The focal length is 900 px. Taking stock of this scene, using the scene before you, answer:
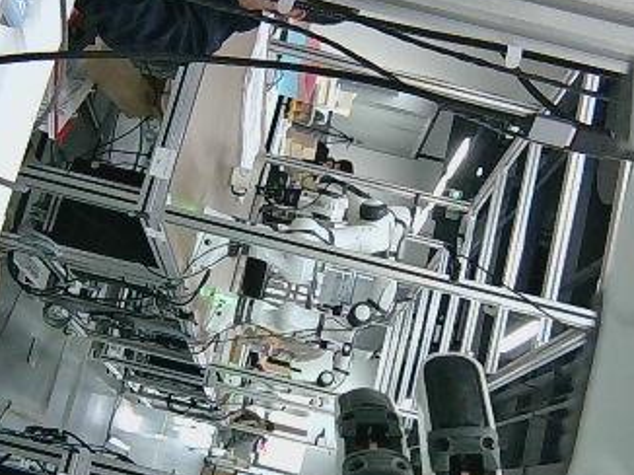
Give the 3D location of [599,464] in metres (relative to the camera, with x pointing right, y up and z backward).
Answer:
(0.024, -0.019, -0.076)

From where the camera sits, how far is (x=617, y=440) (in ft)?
0.25

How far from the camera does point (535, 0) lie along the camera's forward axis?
52.2 centimetres

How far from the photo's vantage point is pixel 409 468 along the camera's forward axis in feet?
0.77

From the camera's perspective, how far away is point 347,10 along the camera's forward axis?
1.756 feet

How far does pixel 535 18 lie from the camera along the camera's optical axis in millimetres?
522

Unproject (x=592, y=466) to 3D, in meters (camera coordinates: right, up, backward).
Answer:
(0.024, -0.020, -0.076)

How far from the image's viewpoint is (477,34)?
0.54 meters

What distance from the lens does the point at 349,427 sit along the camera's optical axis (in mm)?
241

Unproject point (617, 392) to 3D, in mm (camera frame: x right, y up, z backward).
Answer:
(26, -13, -76)

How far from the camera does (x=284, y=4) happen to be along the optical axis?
54.0 cm

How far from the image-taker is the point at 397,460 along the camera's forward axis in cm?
22.3
